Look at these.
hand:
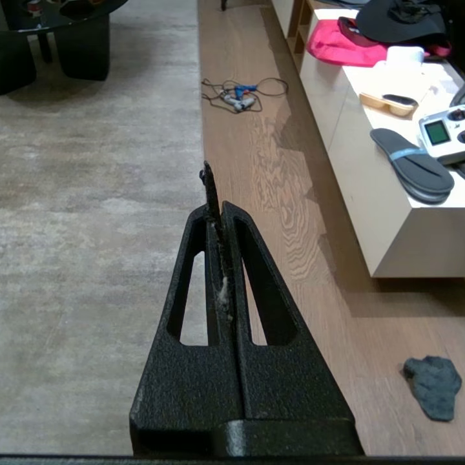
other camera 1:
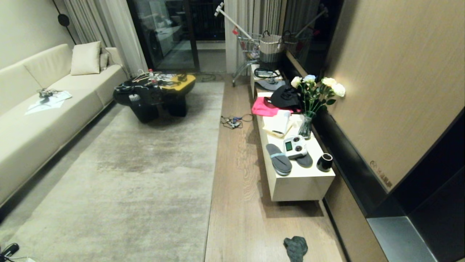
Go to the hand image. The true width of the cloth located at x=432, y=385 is thirteen centimetres.
